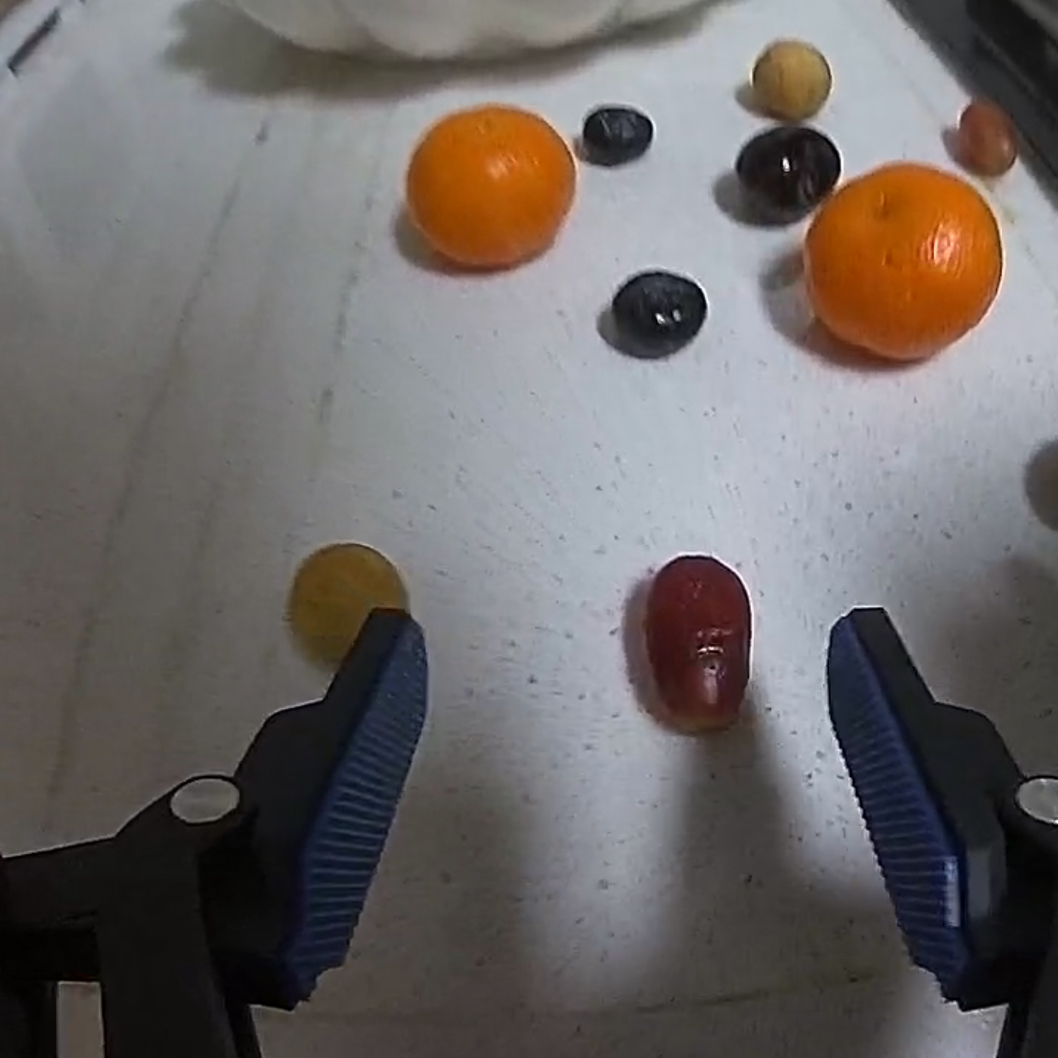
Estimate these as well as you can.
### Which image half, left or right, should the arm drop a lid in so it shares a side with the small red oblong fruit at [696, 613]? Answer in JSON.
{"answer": "right"}

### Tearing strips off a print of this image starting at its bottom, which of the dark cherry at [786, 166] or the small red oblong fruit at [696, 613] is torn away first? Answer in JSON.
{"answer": "the small red oblong fruit"}

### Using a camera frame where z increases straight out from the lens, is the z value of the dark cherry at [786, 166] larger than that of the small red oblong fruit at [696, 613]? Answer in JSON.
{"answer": "yes"}

